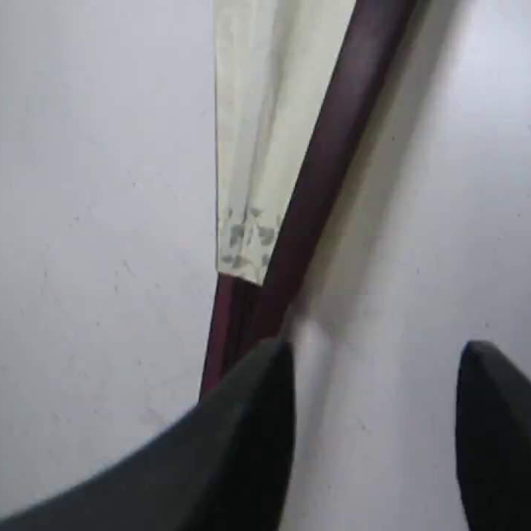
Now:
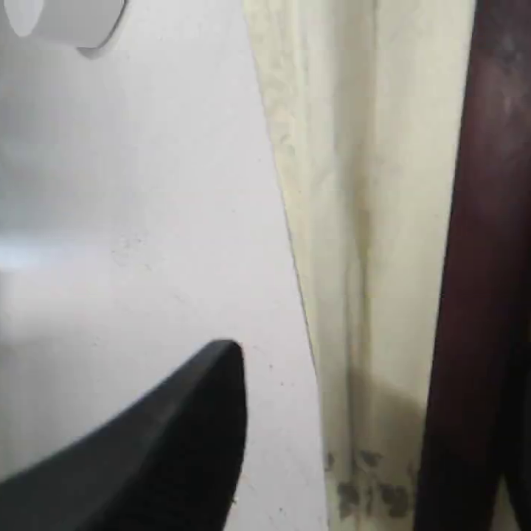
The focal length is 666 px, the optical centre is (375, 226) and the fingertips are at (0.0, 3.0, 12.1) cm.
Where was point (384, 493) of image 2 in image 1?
[260, 231]
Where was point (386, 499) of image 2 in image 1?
[260, 234]
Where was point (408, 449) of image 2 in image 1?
[279, 206]
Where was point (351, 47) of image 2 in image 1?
out of view
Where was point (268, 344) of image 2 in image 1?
[171, 172]
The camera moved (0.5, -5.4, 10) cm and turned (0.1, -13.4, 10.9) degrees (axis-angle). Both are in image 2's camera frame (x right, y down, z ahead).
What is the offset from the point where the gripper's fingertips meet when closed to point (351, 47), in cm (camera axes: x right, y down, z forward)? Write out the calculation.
Same point in image 1: out of view, so can't triangulate
Estimated depth ≈ 14.4 cm
Right of the camera = (x - centre x) × depth / focal length = (351 - 375) × 14.4 / 666 = -0.5 cm
Down from the camera = (y - centre y) × depth / focal length = (47 - 226) × 14.4 / 666 = -3.9 cm
From the fingertips = (right, down, depth) - fingertips = (-0.5, -3.9, 14.4) - (0.0, 3.0, 12.1) = (-0.5, -6.9, 2.3) cm
Between the fingers? no
